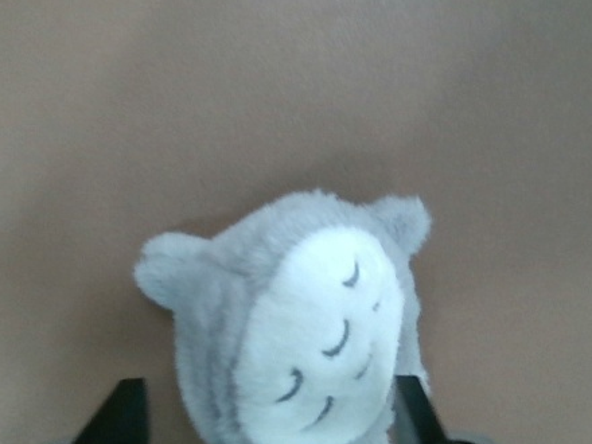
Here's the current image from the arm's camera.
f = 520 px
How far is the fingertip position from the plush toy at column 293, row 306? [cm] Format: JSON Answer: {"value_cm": 4.3}
